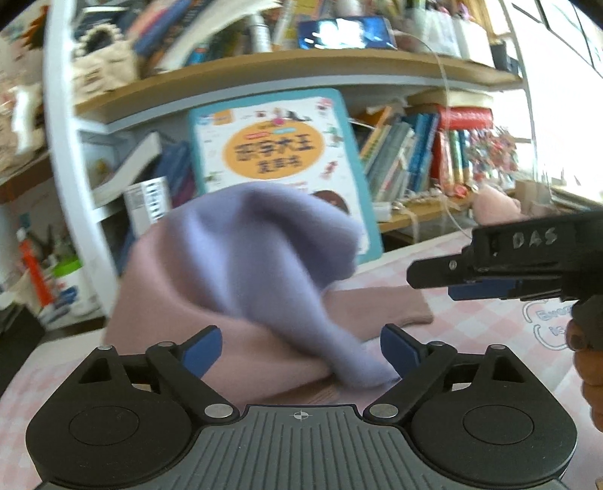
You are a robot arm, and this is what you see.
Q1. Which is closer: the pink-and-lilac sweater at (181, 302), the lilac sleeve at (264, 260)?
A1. The pink-and-lilac sweater, it seems.

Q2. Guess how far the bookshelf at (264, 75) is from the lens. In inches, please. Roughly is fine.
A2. Roughly 15 inches from the viewpoint.

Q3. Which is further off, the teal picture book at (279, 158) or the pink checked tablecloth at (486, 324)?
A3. I think the teal picture book.

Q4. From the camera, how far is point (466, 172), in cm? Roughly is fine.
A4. It's 53 centimetres away.

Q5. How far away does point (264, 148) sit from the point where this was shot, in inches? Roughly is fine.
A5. The camera is 15 inches from point (264, 148).

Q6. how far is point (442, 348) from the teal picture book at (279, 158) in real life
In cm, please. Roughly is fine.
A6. About 35 centimetres, straight-line.

